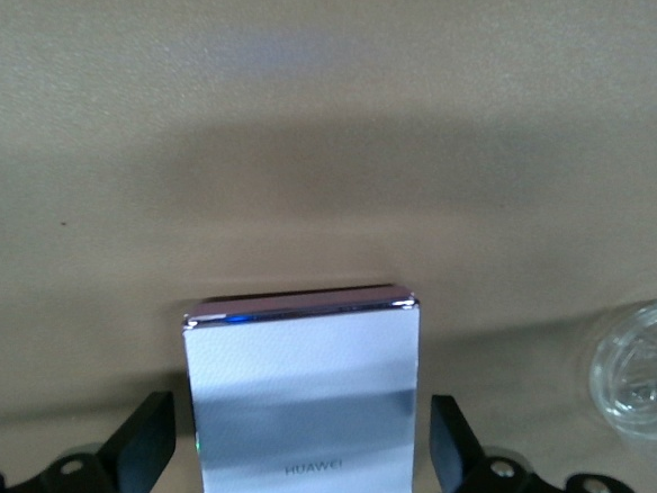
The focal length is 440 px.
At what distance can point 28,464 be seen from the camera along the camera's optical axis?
0.155 m

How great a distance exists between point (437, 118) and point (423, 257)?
47mm

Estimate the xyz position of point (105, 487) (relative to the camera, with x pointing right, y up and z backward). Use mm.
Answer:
(-51, -55, -98)

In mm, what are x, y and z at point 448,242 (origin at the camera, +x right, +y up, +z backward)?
(42, 1, -152)

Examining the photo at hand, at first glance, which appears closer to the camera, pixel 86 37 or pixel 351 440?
pixel 86 37

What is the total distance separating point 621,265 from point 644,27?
83 millimetres

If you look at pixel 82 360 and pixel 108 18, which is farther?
pixel 82 360

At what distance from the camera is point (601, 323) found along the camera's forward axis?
16.9 cm

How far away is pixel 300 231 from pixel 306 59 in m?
0.053

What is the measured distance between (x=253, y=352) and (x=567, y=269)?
11.8 centimetres

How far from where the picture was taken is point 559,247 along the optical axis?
15.8cm

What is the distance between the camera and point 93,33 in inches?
4.82

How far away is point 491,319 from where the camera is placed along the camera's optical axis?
16.3cm

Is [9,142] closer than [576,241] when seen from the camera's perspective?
Yes

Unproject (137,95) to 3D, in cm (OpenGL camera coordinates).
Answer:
(-5.6, 4.4, -12.8)

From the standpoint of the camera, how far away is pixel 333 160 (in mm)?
140

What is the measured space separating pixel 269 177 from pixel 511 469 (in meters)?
0.104

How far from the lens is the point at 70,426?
153mm

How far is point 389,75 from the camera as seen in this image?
0.443 feet

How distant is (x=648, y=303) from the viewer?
0.169 metres

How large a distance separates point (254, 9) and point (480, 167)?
8.6cm
